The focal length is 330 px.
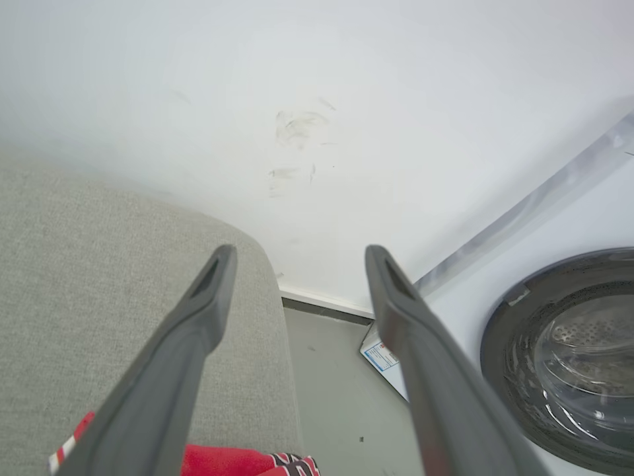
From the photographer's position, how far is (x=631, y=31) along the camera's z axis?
52.4cm

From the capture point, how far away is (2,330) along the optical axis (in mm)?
195

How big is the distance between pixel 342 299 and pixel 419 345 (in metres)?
0.874

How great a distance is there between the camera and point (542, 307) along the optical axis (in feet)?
2.293

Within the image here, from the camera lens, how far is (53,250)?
25.2 centimetres

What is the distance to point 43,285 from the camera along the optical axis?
0.230 metres

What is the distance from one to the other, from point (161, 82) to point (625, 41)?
74.5cm

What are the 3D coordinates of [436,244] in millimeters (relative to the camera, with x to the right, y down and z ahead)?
(302, 16, 843)

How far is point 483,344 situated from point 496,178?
37.0 centimetres

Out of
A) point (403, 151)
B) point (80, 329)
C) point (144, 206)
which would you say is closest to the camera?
point (80, 329)

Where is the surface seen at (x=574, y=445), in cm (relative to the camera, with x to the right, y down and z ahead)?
(55.6, 44.7, 70.9)

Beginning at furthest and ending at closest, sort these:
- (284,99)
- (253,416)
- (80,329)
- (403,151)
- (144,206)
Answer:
(403,151) → (284,99) → (144,206) → (253,416) → (80,329)

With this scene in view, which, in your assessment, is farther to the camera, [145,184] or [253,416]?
[145,184]

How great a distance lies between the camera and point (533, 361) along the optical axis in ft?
2.321

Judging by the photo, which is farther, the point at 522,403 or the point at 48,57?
the point at 522,403

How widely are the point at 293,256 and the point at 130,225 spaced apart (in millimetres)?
473

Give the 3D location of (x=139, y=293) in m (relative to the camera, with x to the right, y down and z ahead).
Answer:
(-0.156, 0.049, 0.275)

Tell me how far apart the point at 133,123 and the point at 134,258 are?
294 millimetres

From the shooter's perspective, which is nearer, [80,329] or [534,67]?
[80,329]

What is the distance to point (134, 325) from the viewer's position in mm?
255

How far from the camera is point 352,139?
58.1cm

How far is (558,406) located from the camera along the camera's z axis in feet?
2.271

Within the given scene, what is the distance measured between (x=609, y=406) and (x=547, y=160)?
1.680 feet
